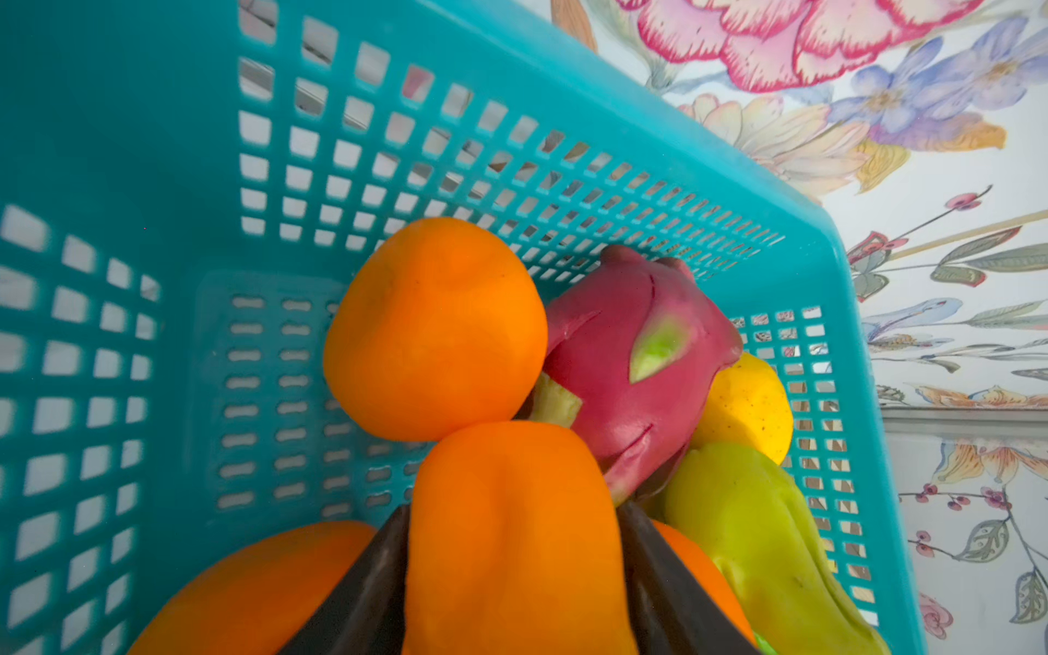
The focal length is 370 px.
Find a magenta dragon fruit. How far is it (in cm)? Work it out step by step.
Pixel: (642, 339)
Endpoints: (561, 296), (694, 427)
Apparent span = √((694 − 561)² + (427 − 296)²) = 187 px
Physical span ≈ 7.2 cm
Distance = focal length × physical span ÷ apparent span = 370 × 7.2 ÷ 187 = 14.2 cm
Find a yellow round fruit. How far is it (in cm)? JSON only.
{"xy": [748, 415], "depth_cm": 18.6}
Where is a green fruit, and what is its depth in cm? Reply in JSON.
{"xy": [737, 506], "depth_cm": 14.6}
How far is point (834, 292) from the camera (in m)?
0.216
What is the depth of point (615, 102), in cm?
10.4
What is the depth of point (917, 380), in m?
0.502
